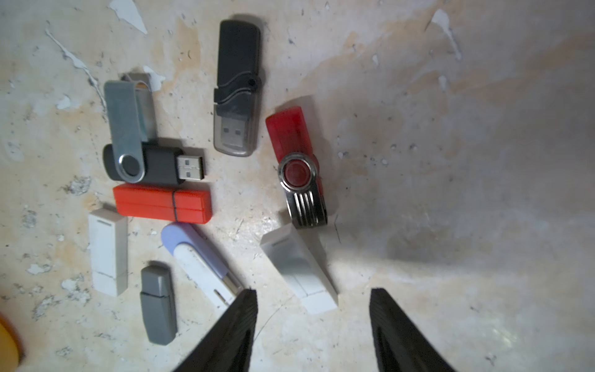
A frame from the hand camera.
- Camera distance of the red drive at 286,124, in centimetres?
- 9.5 centimetres
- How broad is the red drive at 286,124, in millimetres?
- 19 millimetres
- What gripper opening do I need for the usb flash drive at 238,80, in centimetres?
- 2.0 centimetres
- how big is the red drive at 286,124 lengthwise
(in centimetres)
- 5.4 centimetres
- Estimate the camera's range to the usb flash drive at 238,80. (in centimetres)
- 9.4 centimetres
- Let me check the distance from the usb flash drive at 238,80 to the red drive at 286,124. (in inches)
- 1.1 inches
